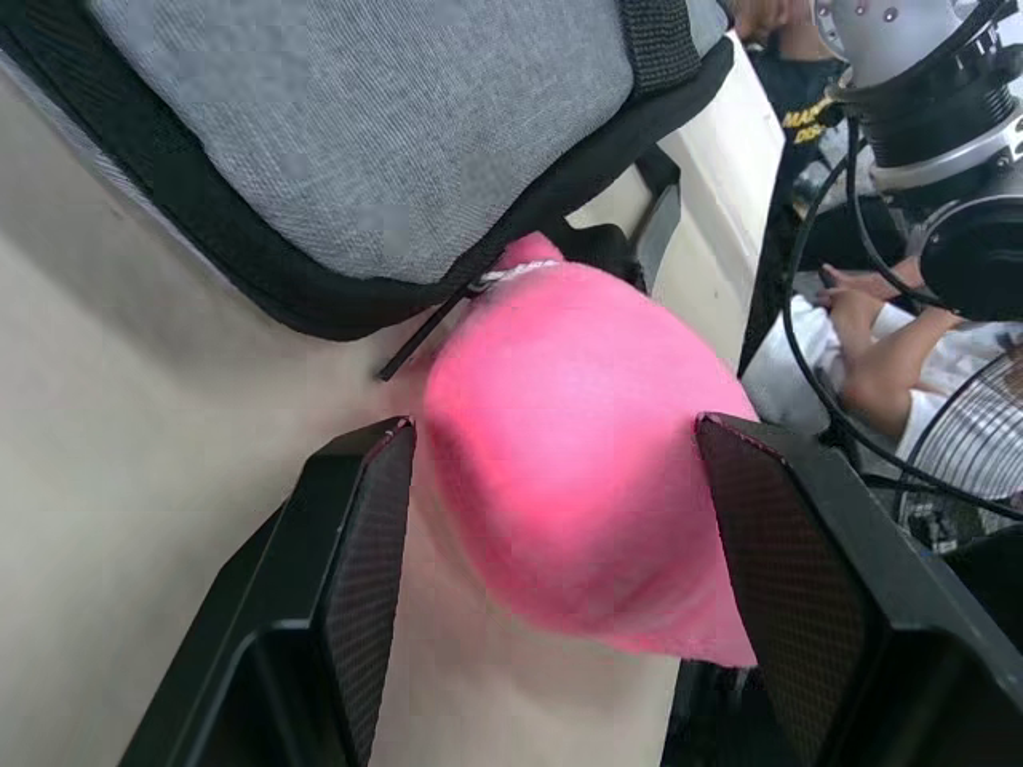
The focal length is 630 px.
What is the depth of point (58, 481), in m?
0.090
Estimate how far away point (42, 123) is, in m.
0.102
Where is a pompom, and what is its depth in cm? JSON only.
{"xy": [582, 432], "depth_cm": 9.6}
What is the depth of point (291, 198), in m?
0.096
